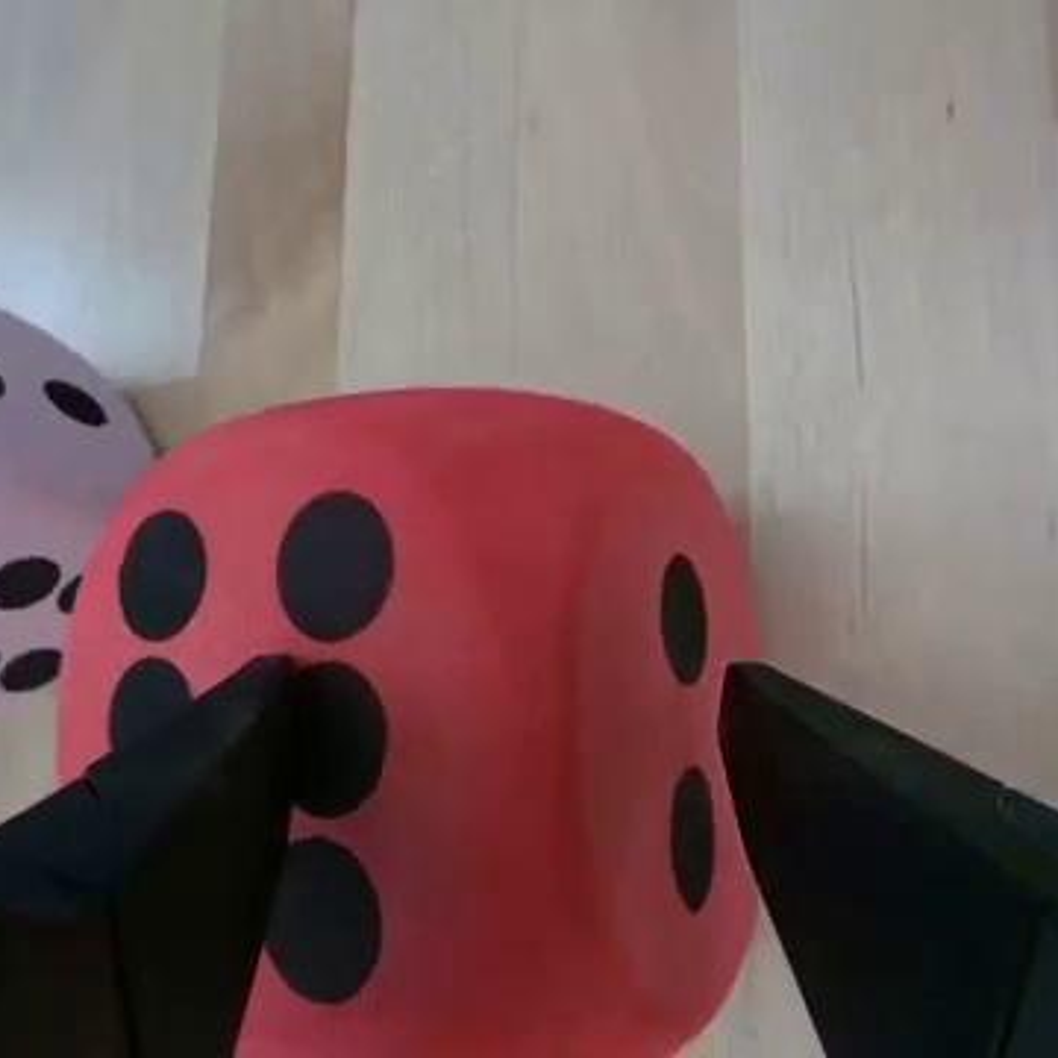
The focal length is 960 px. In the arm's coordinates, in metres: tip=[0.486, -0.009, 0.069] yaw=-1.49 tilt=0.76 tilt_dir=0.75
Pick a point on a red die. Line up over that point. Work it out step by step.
Red die: pixel (436, 589)
Where the gripper would land: (501, 705)
Gap right in the image ≈ 0.002 m
Gap up in the image ≈ 0.011 m
Image right, in the arm's axes = (cos(yaw), sin(yaw)) = (cos(-1.49), sin(-1.49)) = (0.081, -0.997)
Image up, in the arm's axes = (-sin(yaw), cos(yaw)) = (0.997, 0.081)
Move = gap right × image right + gap up × image up = 0.002 × (0.081, -0.997) + 0.011 × (0.997, 0.081) = (0.011, -0.001) m
Goal = tip + move = (0.486, -0.009) + (0.011, -0.001) = (0.497, -0.010) m
Length of the move = √(0.011² + (-0.001)²) = 0.011 m
Lined up already (within 0.02 m)? 0.011 < 0.02, so yes
